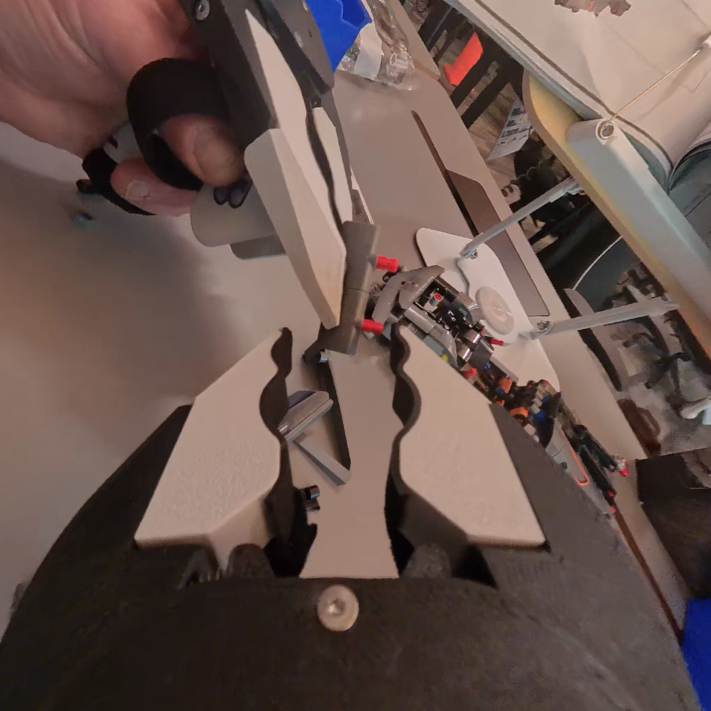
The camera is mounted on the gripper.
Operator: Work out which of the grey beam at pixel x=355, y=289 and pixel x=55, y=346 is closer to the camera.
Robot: The grey beam at pixel x=355, y=289 is closest.
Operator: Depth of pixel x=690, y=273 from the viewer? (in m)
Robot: It's 0.282 metres away.
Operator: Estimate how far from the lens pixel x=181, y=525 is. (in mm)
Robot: It's 62 millimetres away.
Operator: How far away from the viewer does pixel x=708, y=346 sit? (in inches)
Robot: About 12.4 inches from the camera.
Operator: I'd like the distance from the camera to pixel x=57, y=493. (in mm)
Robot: The depth is 144 millimetres.
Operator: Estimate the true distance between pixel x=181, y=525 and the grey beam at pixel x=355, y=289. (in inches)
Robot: Straight line: 3.7 inches.
